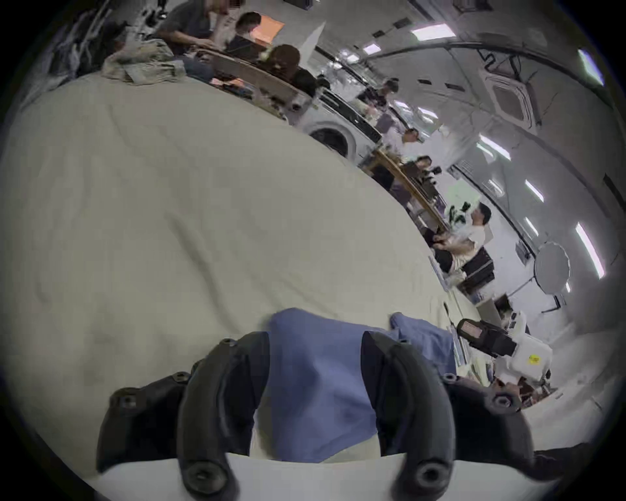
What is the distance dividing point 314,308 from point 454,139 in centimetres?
757.5

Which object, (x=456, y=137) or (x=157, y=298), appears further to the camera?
(x=456, y=137)

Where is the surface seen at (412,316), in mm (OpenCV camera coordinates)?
(219, 143, 356)

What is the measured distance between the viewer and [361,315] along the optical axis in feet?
0.82

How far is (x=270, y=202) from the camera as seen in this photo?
10.73 inches

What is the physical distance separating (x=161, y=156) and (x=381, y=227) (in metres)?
0.58

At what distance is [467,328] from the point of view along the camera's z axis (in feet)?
0.77

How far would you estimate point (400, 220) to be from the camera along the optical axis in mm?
843

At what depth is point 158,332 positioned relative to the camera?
0.317 ft

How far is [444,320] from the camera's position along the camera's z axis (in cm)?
49.9

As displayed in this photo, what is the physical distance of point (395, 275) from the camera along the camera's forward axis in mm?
413

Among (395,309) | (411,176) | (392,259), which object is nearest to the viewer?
(395,309)

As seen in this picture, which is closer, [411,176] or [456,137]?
[411,176]

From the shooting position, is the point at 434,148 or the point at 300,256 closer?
the point at 300,256

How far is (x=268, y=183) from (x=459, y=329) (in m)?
0.43

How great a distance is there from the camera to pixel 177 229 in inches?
6.00

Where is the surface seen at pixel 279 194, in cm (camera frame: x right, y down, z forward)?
(-5.7, -9.6, 30.4)

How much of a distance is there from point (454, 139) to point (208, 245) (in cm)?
760.9

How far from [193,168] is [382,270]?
0.40 meters

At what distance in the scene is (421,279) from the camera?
21.14 inches

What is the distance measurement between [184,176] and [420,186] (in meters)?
1.91

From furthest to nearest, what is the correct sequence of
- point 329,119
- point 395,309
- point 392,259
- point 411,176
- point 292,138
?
point 411,176 → point 329,119 → point 292,138 → point 392,259 → point 395,309

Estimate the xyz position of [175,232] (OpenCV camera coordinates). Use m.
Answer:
(-0.135, -0.018, 0.149)
